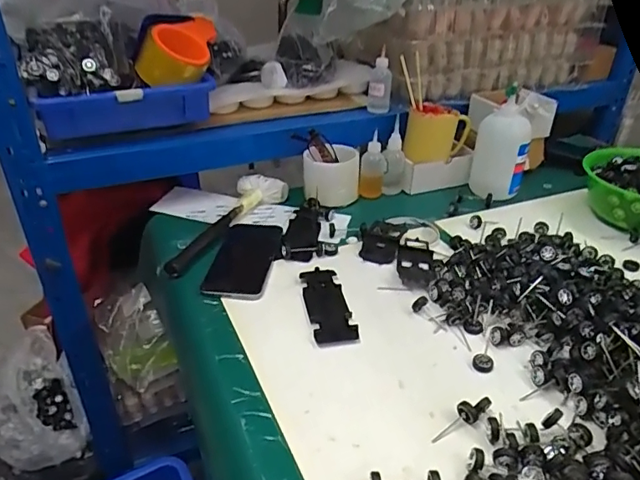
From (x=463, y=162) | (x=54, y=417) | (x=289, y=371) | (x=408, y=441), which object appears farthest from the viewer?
(x=54, y=417)

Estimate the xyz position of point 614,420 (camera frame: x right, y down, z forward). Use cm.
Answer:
(24.7, 15.1, 42.7)

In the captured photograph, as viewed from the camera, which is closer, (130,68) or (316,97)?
(130,68)

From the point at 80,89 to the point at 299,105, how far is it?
1.132 ft

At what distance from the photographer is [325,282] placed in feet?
2.03

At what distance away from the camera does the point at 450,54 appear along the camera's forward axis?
88.9cm

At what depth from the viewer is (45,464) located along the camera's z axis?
101.3 centimetres

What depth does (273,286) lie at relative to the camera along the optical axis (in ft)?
2.03

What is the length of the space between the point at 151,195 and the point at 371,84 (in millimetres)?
402

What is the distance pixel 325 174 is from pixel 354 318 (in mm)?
295

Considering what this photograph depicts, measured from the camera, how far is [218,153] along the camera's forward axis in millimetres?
785

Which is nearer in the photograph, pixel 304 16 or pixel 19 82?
pixel 19 82

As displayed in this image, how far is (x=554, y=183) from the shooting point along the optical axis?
2.927 feet

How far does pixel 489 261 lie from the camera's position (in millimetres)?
632

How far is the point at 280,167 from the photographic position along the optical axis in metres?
1.26

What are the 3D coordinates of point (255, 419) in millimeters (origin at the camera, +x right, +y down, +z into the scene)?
(-57, 159, 453)

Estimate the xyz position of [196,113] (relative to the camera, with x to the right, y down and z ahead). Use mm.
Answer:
(-186, -190, 763)

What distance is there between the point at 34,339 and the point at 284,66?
90.9 centimetres

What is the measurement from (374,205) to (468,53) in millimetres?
333

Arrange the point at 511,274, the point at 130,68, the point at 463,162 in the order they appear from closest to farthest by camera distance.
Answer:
the point at 511,274 < the point at 130,68 < the point at 463,162

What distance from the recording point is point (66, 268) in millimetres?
742

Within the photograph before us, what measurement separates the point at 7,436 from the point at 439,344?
3.133 feet

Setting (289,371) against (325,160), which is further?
(325,160)
